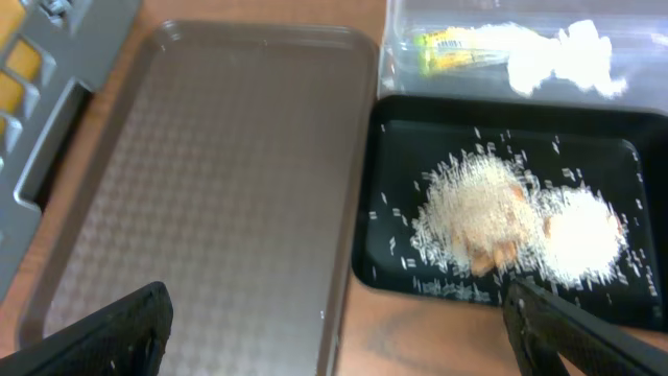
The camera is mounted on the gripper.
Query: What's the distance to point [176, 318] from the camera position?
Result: 314 mm
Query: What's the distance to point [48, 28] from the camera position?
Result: 352 mm
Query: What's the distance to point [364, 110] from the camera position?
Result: 367 mm
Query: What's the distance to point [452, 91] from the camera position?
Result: 346 mm
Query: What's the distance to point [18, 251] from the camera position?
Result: 345 mm
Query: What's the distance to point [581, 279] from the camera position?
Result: 290 mm
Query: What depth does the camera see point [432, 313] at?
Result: 296 mm
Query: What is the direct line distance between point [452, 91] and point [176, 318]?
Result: 348 mm
